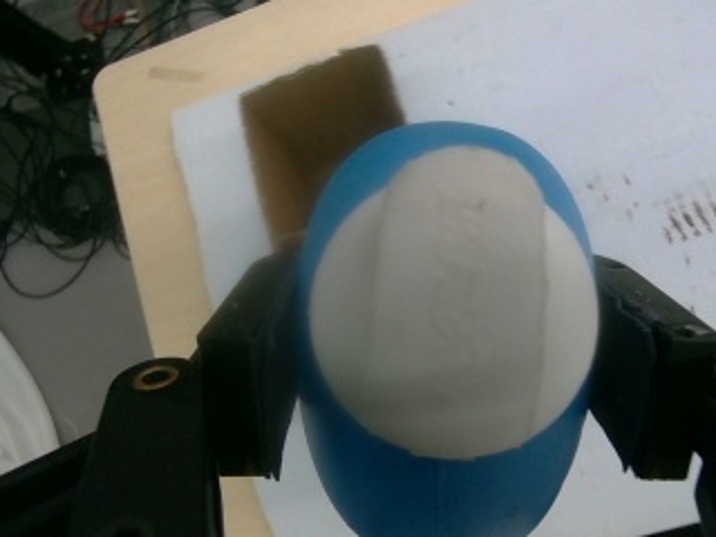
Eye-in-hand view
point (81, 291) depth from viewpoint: 128.6 centimeters
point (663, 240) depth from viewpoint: 40.3 centimeters
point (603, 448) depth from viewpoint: 39.7 centimeters
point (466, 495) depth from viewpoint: 7.5 centimeters
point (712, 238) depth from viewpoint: 39.6 centimeters
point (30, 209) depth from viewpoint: 130.8 centimeters
